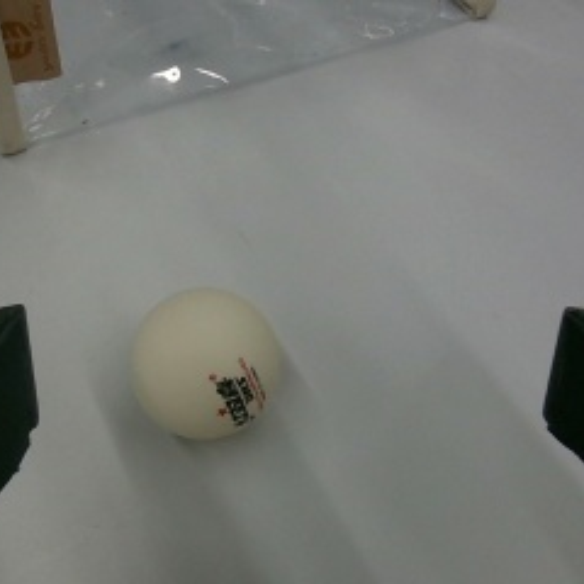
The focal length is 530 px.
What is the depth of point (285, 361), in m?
0.165
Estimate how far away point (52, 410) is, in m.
0.153
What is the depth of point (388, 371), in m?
0.165
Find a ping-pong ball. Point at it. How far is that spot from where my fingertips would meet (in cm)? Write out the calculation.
Where the fingertips would meet: at (286, 331), depth ≈ 11.2 cm
Ping-pong ball: at (208, 354), depth ≈ 12.6 cm
Ahead = object depth - fingertip depth = 12.6 - 11.2 = 1.4 cm
Right of the fingertips ≈ -1.7 cm
Down from the fingertips ≈ 0.6 cm
Straight-line distance = √(ahead² + right² + down²) = √(1.4² + (-1.7)² + 0.6²) = 2.3 cm
